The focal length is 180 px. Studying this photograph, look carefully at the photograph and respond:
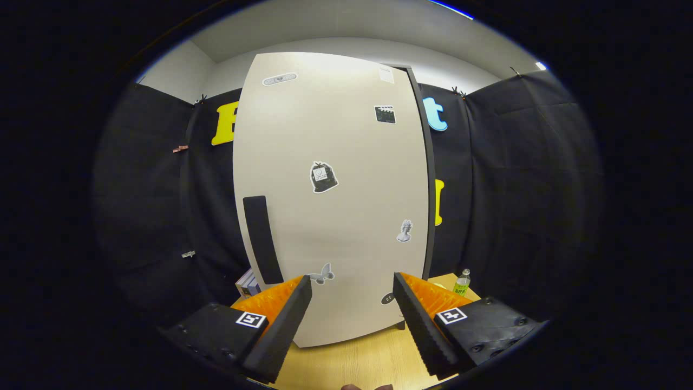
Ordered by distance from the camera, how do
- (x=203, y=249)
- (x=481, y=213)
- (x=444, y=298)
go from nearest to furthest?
(x=444, y=298)
(x=203, y=249)
(x=481, y=213)

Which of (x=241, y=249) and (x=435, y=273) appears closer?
(x=241, y=249)

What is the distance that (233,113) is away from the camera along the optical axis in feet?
2.327

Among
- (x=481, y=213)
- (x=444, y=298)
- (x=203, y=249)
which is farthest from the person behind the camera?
(x=481, y=213)

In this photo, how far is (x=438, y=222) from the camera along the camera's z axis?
1.011m

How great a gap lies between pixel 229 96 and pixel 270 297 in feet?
4.011

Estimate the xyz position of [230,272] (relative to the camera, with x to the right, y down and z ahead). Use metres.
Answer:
(-0.674, 0.449, 0.751)

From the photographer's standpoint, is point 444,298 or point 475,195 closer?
point 444,298

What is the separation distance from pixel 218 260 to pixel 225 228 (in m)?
0.229

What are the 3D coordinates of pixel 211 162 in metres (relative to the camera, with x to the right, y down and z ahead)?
(-0.751, -0.243, 0.716)

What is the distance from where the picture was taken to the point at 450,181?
3.213 feet

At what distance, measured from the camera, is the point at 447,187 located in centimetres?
98.2

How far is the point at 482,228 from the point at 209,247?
1638mm

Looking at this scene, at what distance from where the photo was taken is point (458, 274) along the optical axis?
1.080 meters

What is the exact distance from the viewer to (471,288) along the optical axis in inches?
36.63

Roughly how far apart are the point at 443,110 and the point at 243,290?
148.2 cm

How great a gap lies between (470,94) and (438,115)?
0.405m

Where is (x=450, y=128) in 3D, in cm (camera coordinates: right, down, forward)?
(64.4, -55.1, 92.9)

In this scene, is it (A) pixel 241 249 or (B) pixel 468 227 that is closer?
(A) pixel 241 249

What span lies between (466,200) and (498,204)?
23.8cm

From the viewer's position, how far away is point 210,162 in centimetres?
71.4

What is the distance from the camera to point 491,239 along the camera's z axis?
2.754 feet

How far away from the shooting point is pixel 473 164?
97.3cm
